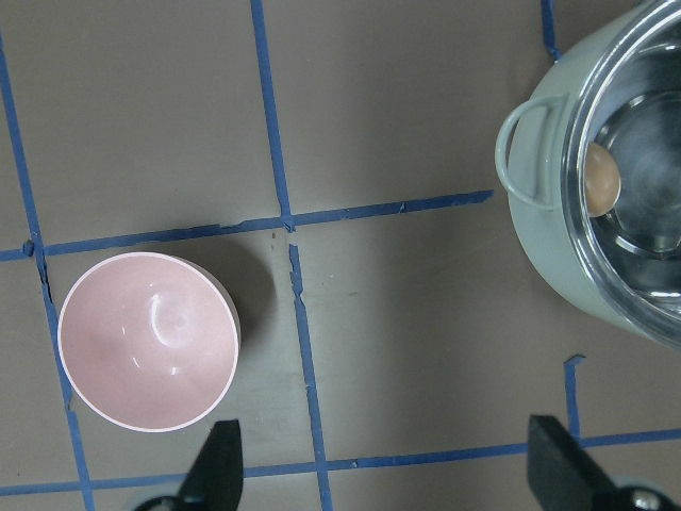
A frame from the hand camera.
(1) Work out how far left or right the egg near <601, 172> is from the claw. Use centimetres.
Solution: Right: 17.3 cm
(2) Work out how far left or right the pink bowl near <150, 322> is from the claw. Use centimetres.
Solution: Left: 19.1 cm
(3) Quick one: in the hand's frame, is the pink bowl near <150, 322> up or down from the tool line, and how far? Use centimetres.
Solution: Down: 3.4 cm
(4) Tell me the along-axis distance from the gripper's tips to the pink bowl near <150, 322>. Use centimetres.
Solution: 29.4 cm
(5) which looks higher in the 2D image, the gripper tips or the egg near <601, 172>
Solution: The egg near <601, 172>
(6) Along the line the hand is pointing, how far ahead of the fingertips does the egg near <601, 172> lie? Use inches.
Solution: 8.0 in
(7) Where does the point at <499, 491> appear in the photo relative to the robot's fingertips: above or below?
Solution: Below
